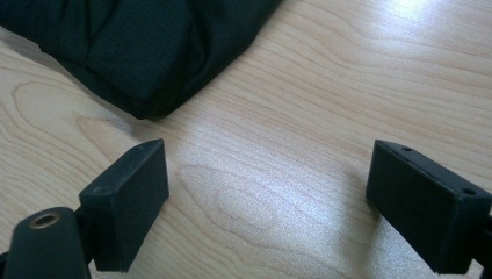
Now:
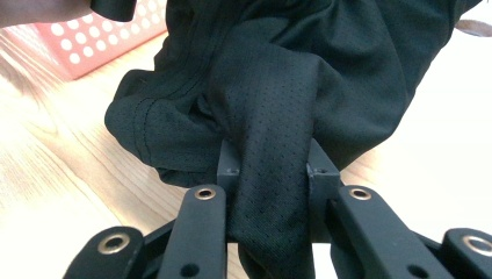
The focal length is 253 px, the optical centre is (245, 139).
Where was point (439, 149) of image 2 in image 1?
out of view
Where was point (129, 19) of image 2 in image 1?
out of view
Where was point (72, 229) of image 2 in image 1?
out of view
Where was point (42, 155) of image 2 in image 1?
out of view
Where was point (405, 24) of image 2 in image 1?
out of view
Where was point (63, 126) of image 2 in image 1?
out of view
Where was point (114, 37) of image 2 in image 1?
out of view
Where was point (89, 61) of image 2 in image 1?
out of view
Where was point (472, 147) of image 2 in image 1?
out of view
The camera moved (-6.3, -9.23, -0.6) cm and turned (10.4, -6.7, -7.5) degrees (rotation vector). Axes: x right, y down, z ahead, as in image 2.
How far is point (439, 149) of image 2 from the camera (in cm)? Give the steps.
Same point in image 1: out of view, so can't triangulate
Depth: about 20.0 cm
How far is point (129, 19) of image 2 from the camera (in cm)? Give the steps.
Same point in image 1: out of view, so can't triangulate
Depth: about 15.0 cm
